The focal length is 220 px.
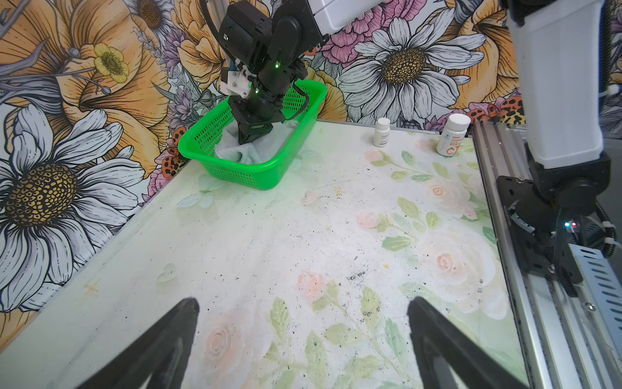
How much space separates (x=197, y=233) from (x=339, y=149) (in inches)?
14.92

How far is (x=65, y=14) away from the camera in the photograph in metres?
0.359

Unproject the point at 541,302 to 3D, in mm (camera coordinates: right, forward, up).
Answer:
(336, 307, -152)

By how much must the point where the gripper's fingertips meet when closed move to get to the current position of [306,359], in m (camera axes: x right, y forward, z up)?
(0.005, 0.196, -0.164)

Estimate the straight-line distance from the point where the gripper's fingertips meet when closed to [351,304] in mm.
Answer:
271

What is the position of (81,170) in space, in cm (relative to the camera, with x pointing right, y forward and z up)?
(-42.1, 41.4, 2.8)

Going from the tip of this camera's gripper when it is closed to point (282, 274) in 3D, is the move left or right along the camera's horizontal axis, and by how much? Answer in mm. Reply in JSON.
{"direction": "left", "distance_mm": 34}

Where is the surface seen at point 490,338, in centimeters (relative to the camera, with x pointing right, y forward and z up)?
(24.6, 28.6, -18.5)

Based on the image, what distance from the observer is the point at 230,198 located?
1.632 ft

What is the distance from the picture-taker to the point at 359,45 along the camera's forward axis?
1.896ft

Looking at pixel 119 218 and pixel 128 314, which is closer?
pixel 128 314

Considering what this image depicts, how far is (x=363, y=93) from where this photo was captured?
65.5 centimetres

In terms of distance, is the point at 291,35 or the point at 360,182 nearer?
the point at 291,35

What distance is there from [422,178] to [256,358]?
444 millimetres

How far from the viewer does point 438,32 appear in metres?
0.506

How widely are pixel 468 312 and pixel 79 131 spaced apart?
70.4 cm

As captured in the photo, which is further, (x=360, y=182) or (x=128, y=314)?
(x=360, y=182)

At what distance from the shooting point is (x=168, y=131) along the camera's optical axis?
56.6 centimetres

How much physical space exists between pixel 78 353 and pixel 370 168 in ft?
1.952

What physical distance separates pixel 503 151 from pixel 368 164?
1.030ft

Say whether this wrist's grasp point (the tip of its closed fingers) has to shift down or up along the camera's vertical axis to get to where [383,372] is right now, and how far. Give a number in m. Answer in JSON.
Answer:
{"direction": "down", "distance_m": 0.167}

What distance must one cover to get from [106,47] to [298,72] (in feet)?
1.249

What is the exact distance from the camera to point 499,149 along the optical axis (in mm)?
514

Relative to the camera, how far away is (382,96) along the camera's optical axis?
642 millimetres

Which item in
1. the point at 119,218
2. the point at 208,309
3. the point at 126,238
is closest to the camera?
the point at 208,309

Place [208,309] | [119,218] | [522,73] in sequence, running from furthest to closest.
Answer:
1. [119,218]
2. [208,309]
3. [522,73]

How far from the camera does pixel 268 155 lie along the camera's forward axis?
49.2 centimetres
